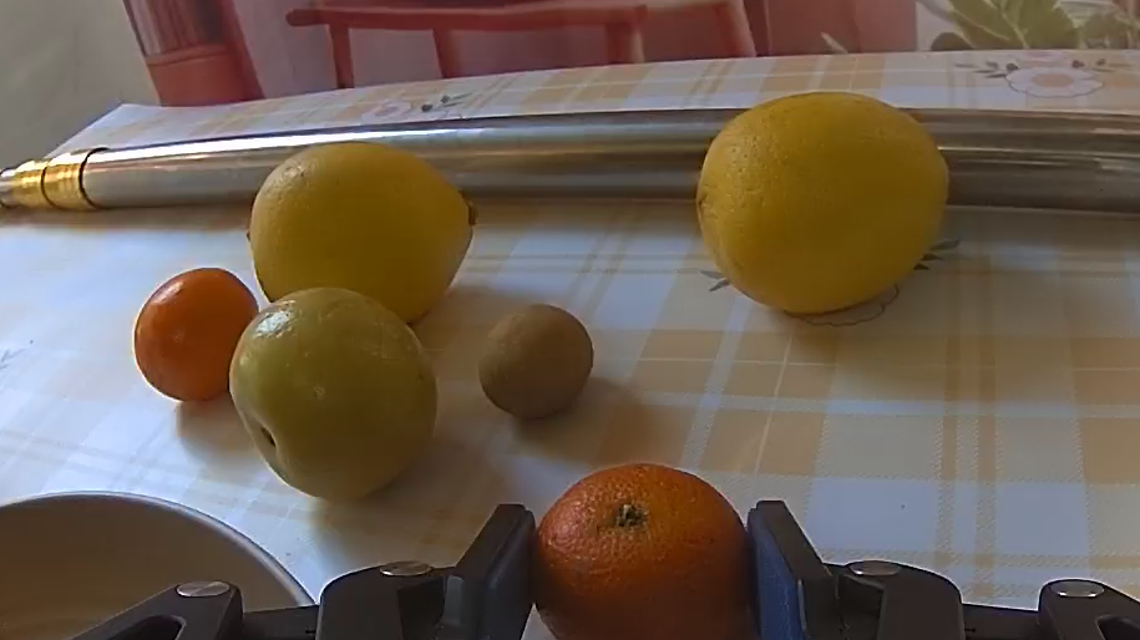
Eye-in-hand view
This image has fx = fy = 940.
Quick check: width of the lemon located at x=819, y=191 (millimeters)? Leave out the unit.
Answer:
60
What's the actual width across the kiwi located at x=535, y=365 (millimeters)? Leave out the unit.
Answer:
25
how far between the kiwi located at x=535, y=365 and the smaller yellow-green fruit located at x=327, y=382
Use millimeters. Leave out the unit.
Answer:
49
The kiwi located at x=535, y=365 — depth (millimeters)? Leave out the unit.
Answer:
212
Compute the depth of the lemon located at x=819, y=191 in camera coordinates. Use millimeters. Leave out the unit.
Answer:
206
